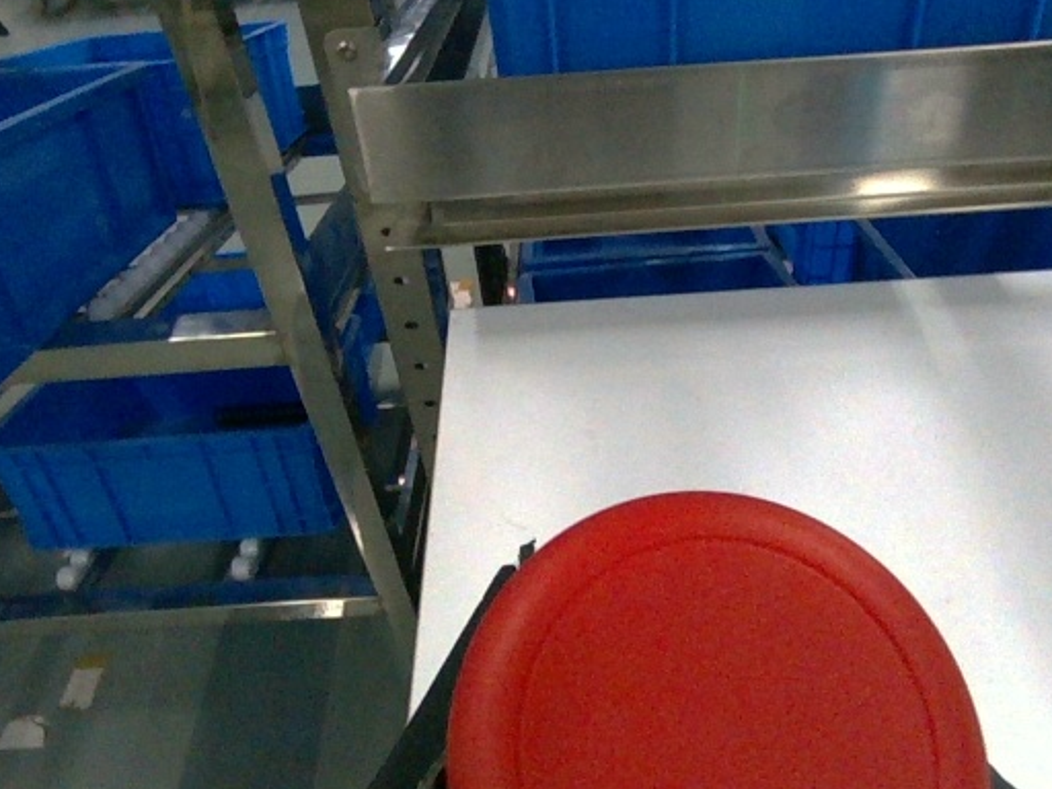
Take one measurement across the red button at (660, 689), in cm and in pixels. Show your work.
Real span ≈ 4.0 cm
Opposite edges: (455, 689), (968, 689)
Span in the image = 968 - 455 = 513 px
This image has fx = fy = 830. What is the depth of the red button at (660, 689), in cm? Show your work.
Depth = focal length × real span / span in the image = 830 × 4.0 / 513 = 6.5 cm
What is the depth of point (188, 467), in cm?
100.8
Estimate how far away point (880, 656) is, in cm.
6.5
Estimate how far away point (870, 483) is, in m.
0.473
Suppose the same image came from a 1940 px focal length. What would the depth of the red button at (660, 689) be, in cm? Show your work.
Depth = focal length × real span / span in the image = 1940 × 4.0 / 513 = 15.1 cm
